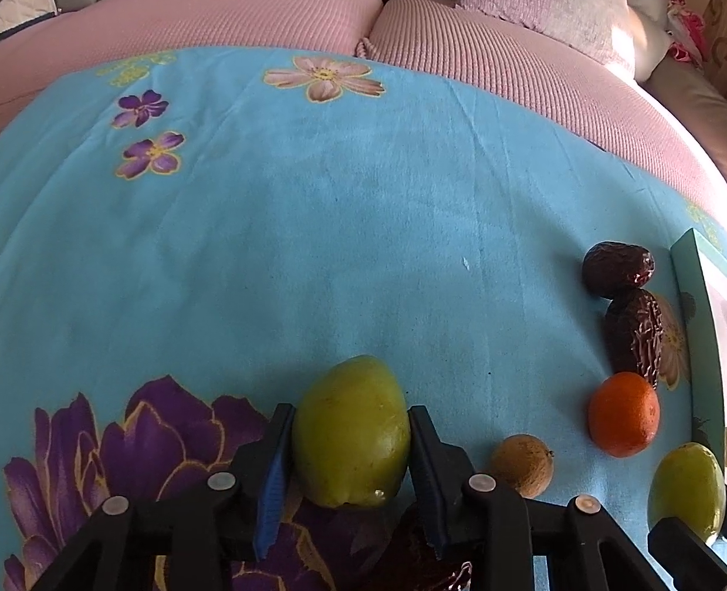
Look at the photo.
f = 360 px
the spot at pixel (528, 124) depth value:
254 mm
nearest to cam (the spot at pixel (168, 466)|the spot at pixel (572, 162)):
the spot at pixel (168, 466)
depth reading for the spot at pixel (169, 419):
108 mm
